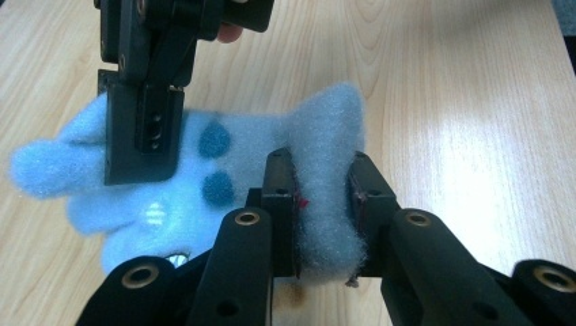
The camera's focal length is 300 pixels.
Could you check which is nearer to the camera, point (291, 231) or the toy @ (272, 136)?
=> point (291, 231)
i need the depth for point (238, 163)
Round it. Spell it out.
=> eleven centimetres
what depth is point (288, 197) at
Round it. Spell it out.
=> seven centimetres
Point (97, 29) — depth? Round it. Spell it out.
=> thirty-two centimetres
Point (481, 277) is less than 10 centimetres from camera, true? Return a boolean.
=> true
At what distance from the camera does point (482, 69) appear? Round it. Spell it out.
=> twenty centimetres
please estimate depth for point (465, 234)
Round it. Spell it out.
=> sixteen centimetres
